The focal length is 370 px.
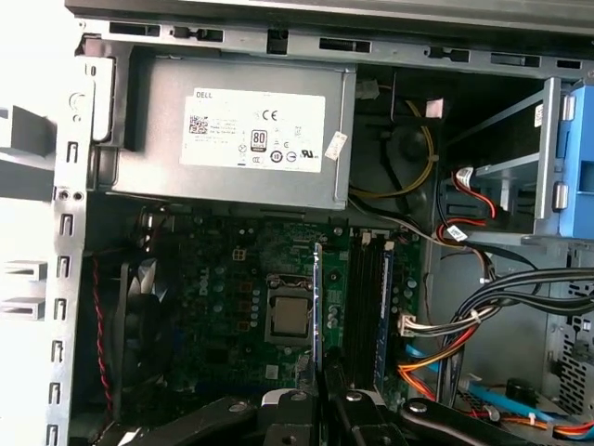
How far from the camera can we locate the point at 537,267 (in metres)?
0.297

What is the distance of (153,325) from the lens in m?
0.254

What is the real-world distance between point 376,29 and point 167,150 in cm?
12.9

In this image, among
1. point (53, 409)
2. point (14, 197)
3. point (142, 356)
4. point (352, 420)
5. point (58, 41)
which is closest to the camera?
point (352, 420)

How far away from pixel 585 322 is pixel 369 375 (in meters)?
0.200

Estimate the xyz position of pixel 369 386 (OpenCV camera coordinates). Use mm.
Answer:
(68, 147, 338)

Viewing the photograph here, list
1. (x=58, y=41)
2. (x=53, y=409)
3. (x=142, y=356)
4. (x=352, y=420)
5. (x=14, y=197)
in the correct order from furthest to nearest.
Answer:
(x=58, y=41) → (x=14, y=197) → (x=142, y=356) → (x=53, y=409) → (x=352, y=420)

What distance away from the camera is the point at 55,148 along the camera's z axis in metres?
0.356

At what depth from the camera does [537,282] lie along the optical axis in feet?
0.880

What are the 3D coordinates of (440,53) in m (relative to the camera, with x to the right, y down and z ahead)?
(0.077, -0.092, 0.193)

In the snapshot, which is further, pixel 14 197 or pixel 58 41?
pixel 58 41

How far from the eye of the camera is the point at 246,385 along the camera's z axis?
0.347 metres

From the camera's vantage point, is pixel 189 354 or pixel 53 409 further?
pixel 189 354

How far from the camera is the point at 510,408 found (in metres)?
0.304

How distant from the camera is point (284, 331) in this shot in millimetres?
342

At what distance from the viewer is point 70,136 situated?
0.190 meters

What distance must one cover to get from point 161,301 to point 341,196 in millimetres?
168

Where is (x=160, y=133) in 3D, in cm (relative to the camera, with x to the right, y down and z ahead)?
(-7.5, -5.2, 20.3)

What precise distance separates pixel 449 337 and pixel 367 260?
0.308ft

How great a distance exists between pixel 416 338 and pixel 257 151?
23.0cm

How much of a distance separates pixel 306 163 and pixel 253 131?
3.4 cm

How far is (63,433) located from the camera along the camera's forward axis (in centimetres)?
19.0
